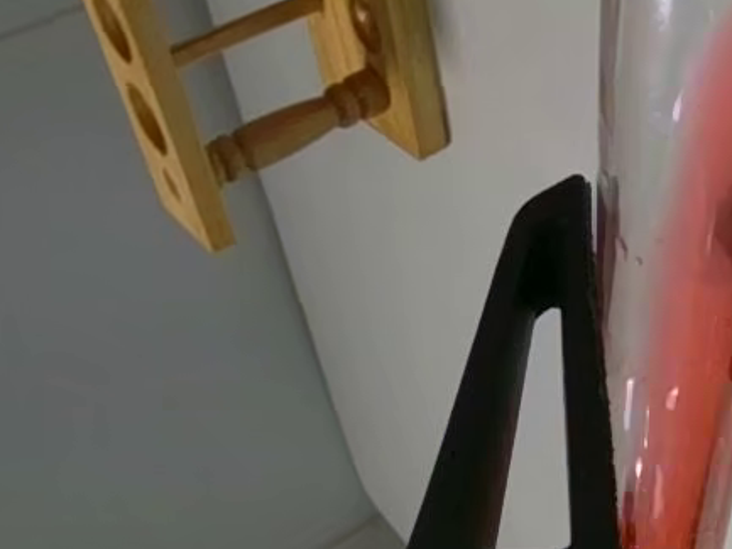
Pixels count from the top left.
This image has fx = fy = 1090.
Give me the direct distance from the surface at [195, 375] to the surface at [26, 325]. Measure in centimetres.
I'd say 11 cm.

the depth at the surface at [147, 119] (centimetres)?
The camera is 34 cm from the surface at [147, 119].

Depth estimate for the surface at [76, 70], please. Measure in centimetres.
Estimated at 55 cm.

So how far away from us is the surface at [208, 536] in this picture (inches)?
The surface at [208, 536] sits about 29 in away.

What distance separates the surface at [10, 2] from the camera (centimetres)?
Around 52 cm.

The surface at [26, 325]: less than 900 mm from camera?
yes

